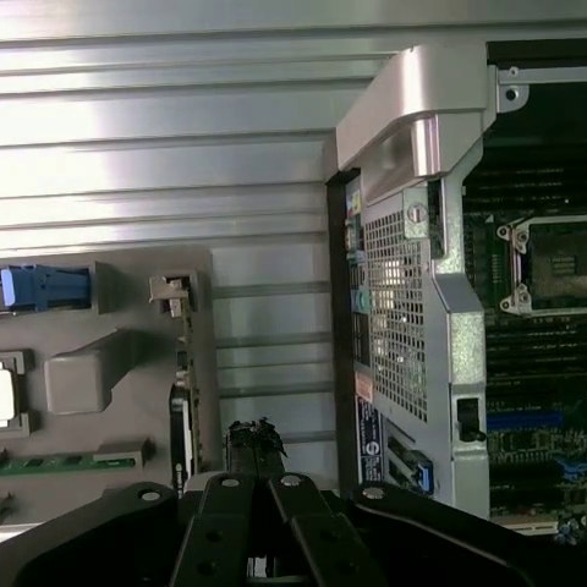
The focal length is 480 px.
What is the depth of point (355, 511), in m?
0.101
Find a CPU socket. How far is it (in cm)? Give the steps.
Location: (565, 262)
Edge pixels: (559, 217), (563, 314)
Span in the image = sqrt((563 - 559)^2 + (314 - 217)^2) = 97 px
True span: about 7.4 cm
Distance from the camera = focal length * true span / span in the image = 480 * 7.4 / 97 = 36.6 cm
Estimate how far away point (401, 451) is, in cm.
30.8
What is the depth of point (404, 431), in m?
0.275
